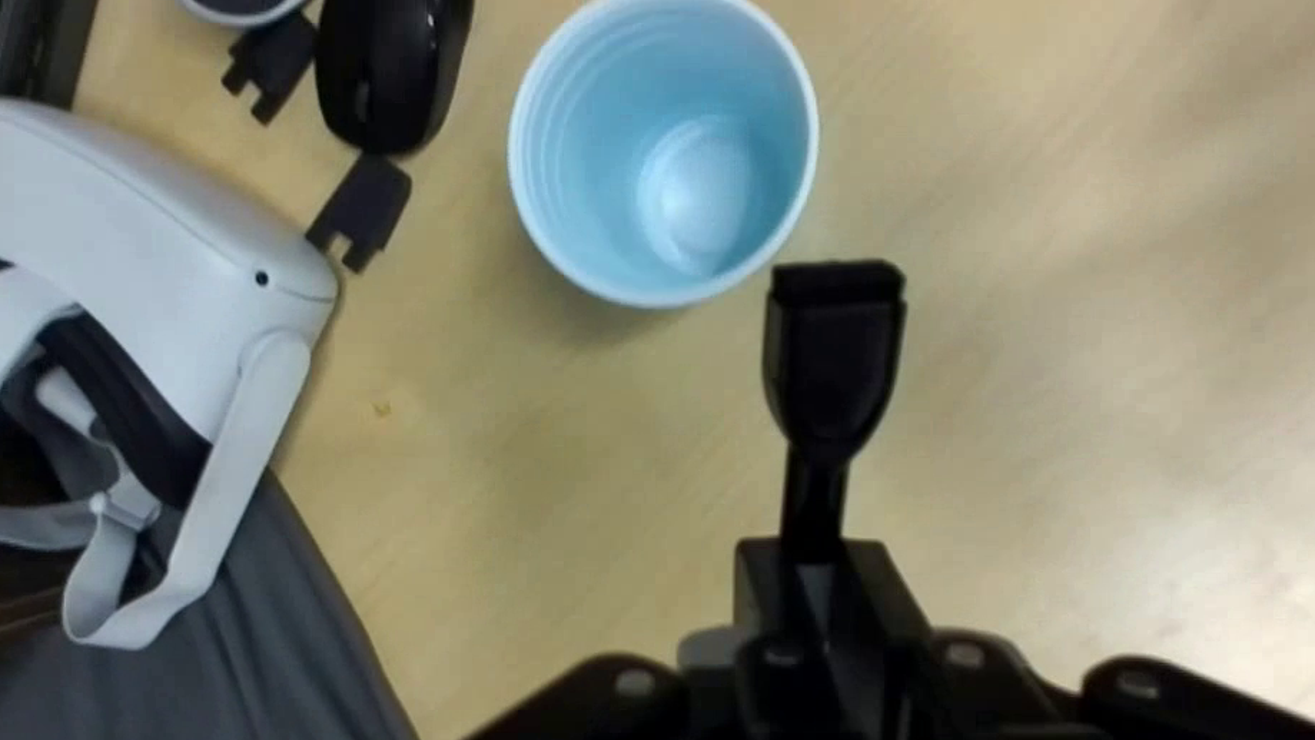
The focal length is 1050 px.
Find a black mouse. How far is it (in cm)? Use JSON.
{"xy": [397, 17], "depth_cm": 42.2}
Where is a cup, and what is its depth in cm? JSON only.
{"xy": [663, 125], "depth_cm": 41.0}
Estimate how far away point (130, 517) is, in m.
0.474
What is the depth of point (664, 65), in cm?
35.8
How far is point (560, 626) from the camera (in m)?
0.472
